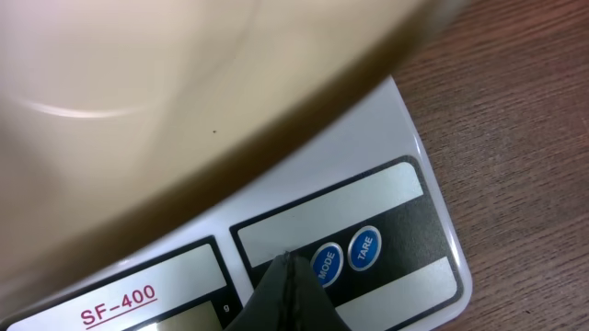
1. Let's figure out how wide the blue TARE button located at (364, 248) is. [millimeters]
~11mm.
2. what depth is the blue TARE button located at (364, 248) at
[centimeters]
~10.1cm.
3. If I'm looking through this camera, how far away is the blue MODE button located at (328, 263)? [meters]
~0.100m.
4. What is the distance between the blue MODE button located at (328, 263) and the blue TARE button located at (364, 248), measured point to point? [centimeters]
~1.4cm.
